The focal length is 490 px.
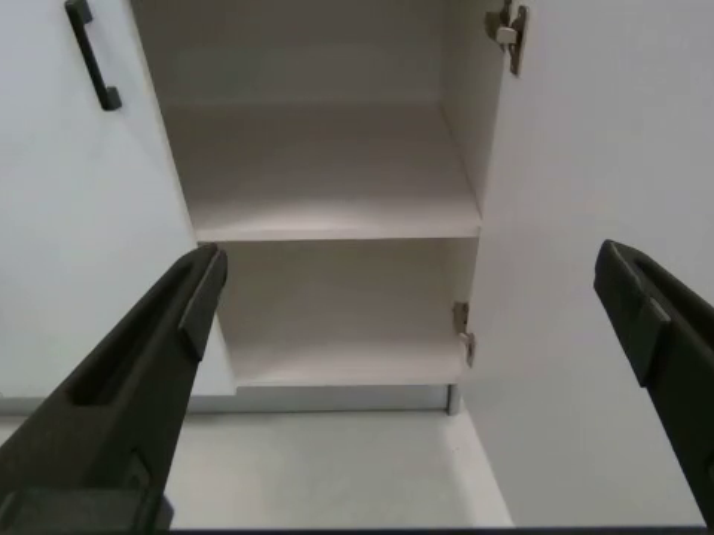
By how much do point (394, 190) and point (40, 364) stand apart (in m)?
0.64

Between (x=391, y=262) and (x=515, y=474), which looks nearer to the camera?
(x=515, y=474)

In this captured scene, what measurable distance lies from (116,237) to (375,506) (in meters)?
0.54

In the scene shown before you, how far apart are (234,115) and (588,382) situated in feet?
2.61

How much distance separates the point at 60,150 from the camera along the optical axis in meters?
0.56

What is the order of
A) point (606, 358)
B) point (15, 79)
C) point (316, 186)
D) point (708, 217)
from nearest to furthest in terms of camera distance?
1. point (708, 217)
2. point (606, 358)
3. point (15, 79)
4. point (316, 186)

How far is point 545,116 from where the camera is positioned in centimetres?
43.1

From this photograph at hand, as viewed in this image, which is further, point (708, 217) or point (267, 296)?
point (267, 296)

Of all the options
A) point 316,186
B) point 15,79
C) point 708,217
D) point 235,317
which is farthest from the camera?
point 235,317

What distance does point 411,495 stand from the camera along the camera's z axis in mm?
753

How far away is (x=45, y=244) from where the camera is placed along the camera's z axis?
644 mm

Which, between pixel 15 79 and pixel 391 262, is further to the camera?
pixel 391 262

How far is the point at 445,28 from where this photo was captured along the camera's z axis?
0.85 metres

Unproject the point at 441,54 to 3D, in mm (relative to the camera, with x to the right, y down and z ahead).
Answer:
(158, -407, 911)

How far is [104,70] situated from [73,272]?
0.982ft

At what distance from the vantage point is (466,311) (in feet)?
2.39

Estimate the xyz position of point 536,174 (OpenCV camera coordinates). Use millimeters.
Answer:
(173, -90, 461)

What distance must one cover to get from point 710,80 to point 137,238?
0.61 m

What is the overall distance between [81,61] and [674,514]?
2.138ft

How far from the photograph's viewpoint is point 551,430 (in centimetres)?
48.4

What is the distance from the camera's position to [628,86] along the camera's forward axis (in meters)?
0.32

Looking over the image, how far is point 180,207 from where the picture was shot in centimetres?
59.7

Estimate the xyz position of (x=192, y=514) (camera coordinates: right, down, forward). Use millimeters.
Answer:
(-257, 387, 755)
